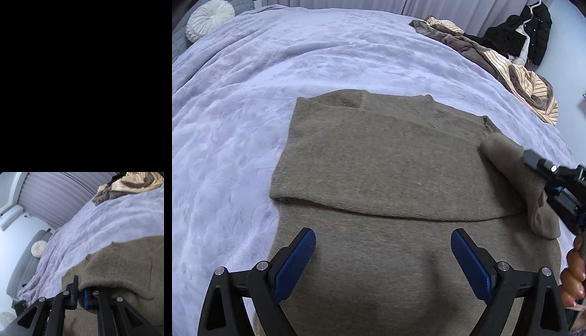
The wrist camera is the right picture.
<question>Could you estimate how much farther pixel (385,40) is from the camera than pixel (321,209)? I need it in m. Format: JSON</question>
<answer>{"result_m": 0.27}</answer>
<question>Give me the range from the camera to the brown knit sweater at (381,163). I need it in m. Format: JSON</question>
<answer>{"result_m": 0.18}</answer>
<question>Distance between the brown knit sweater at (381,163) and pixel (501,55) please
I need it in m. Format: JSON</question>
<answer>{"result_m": 0.68}</answer>
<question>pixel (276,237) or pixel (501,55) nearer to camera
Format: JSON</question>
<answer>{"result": "pixel (276,237)"}</answer>
